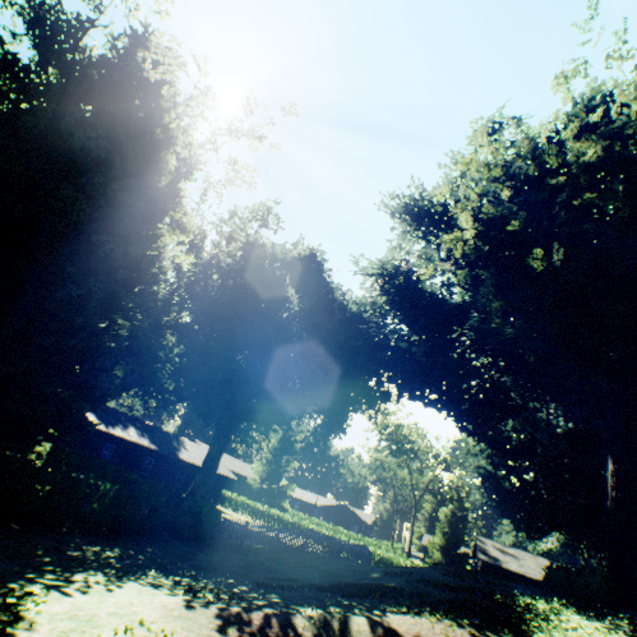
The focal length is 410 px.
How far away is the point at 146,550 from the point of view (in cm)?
1550

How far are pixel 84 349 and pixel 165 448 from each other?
24.5 meters

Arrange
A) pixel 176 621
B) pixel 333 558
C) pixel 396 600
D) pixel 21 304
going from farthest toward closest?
pixel 333 558, pixel 21 304, pixel 396 600, pixel 176 621

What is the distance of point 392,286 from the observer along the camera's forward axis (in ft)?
105

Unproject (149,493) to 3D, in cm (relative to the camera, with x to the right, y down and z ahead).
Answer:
(-759, 784, 1774)

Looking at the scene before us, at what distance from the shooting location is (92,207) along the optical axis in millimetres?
17642

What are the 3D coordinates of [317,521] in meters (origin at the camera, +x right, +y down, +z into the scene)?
(-0.50, 35.08, 70.84)

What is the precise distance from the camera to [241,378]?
3712 cm

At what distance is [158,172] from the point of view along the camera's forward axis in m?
15.9

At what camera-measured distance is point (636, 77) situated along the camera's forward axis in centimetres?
1626

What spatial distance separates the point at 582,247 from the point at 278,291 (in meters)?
22.8

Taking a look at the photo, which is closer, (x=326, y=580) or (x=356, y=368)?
(x=326, y=580)

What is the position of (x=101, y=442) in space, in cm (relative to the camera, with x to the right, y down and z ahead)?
(-1900, 1083, 3420)

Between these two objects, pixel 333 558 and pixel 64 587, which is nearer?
pixel 64 587

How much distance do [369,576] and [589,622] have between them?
819 cm

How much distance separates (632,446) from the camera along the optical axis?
24.1 meters

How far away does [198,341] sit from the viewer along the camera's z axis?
37.4m

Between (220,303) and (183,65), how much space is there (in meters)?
23.0

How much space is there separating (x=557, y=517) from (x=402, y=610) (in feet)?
105

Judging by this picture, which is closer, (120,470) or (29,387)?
(29,387)

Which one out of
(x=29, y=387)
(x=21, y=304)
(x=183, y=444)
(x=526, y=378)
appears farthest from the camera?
(x=183, y=444)

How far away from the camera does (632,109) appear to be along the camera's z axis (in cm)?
1687

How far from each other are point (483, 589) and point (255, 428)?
108 ft
